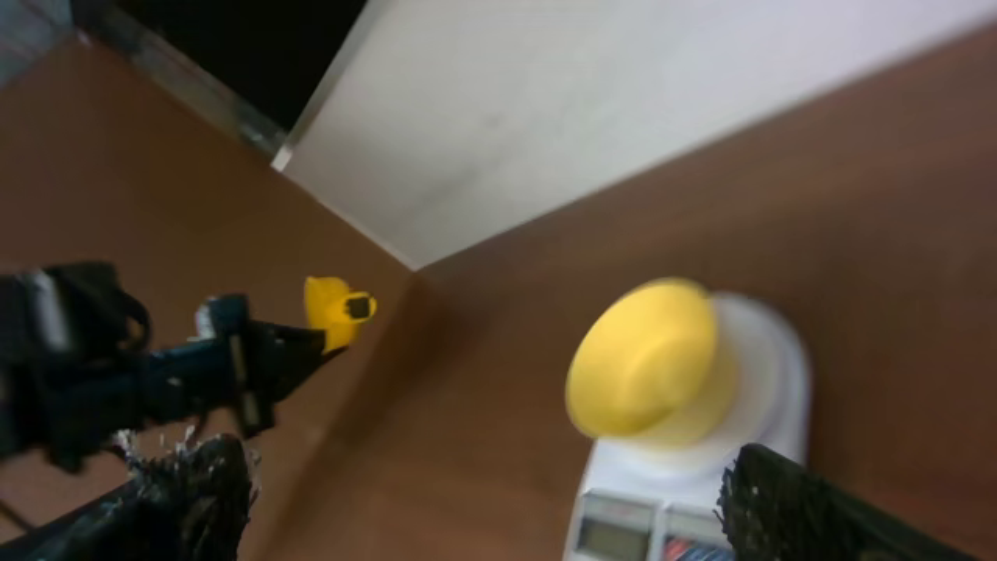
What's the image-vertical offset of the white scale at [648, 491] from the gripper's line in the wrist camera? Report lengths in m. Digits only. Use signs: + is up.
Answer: -0.202
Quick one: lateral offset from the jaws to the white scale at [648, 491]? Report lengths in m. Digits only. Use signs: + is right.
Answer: +0.104
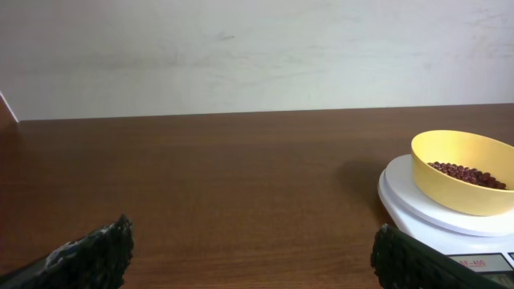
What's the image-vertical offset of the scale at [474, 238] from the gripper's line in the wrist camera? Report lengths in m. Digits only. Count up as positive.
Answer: -0.130
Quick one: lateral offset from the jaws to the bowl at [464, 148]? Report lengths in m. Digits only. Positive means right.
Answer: +0.266
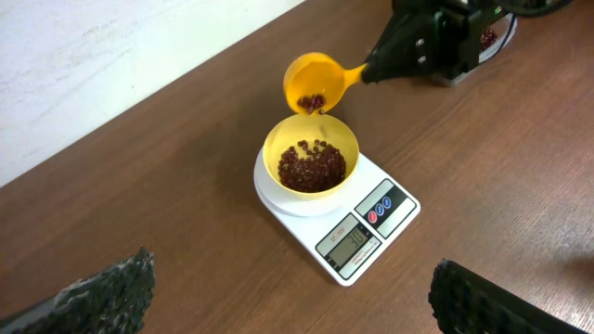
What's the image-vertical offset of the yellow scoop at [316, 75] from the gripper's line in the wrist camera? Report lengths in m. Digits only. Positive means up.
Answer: +0.022
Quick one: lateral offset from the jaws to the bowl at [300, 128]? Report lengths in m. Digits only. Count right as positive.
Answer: +0.003
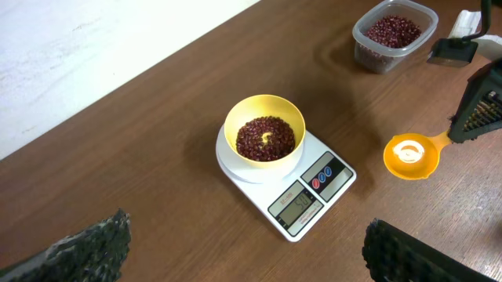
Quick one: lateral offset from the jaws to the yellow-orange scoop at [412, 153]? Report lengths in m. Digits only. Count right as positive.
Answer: +0.221
